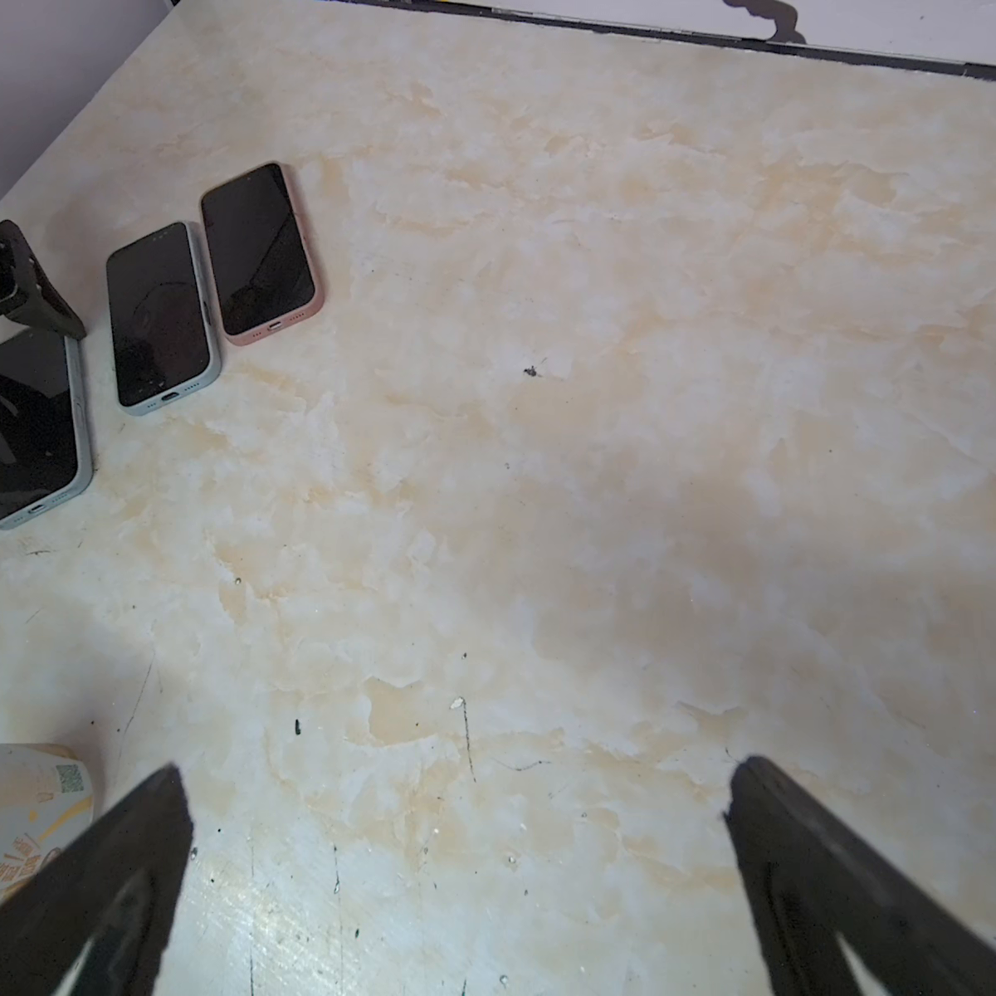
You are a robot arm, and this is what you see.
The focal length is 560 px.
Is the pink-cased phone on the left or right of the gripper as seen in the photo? Left!
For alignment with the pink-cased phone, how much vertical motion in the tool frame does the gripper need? A correction of 0.014 metres up.
